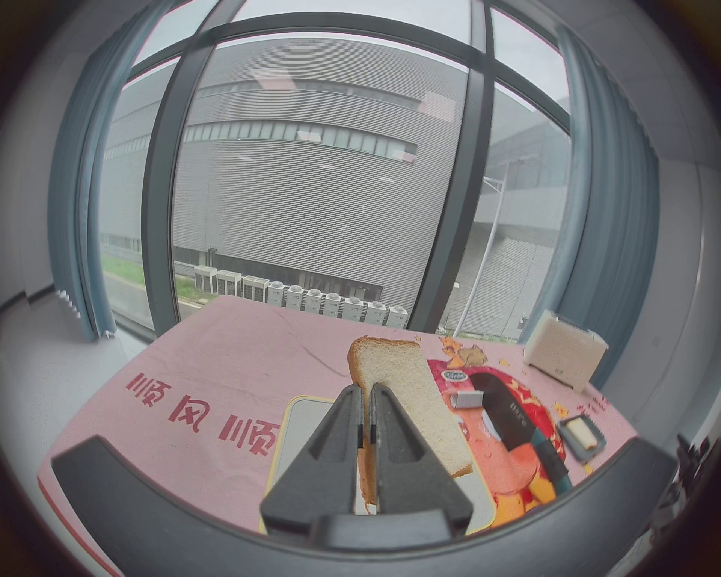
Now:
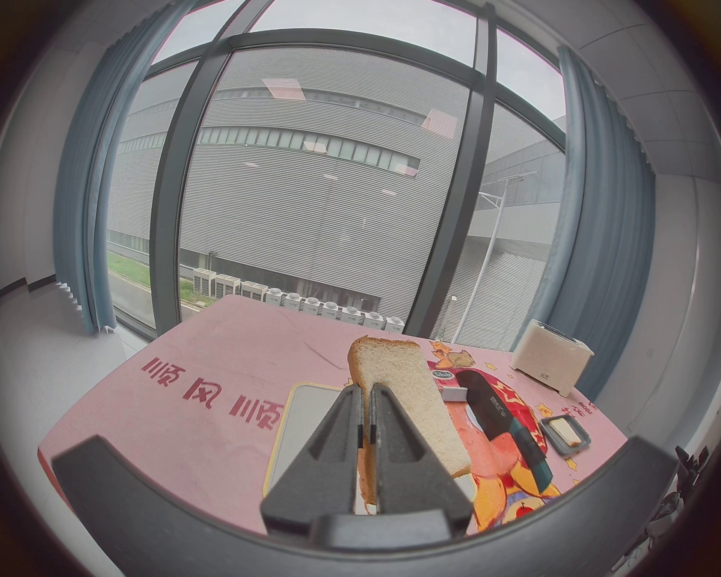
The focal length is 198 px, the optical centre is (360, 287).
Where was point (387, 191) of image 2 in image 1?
[385, 179]
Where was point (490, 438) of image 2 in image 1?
[509, 449]
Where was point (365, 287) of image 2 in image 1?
[368, 277]
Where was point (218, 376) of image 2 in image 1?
[206, 392]
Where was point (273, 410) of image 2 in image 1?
[268, 431]
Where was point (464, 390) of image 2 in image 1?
[480, 394]
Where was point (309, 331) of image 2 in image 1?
[307, 333]
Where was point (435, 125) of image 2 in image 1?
[432, 109]
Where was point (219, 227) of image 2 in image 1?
[211, 226]
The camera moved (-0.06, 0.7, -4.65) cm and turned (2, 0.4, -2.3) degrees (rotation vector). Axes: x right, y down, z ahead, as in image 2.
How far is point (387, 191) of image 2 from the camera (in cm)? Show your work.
Same point in image 1: (385, 179)
Lens distortion: too large to triangulate
Estimated depth ≈ 80.8 cm
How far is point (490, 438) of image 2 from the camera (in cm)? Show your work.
Same point in image 1: (509, 449)
Lens distortion: too large to triangulate
Estimated depth ≈ 24.5 cm
